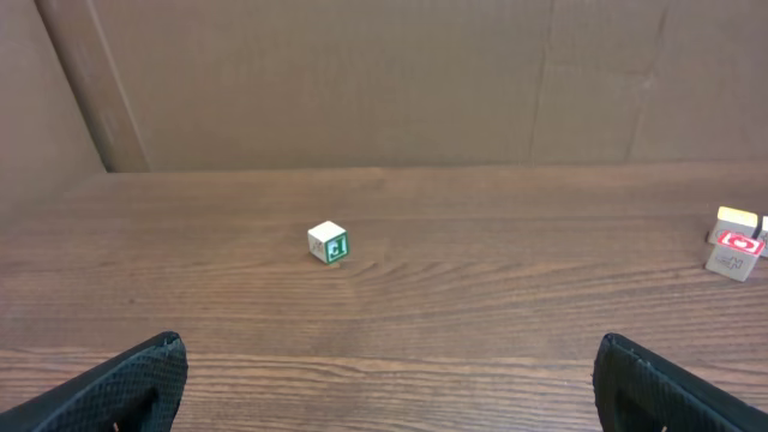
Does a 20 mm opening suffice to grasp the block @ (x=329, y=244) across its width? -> nope
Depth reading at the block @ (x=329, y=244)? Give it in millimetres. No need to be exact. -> 392 mm
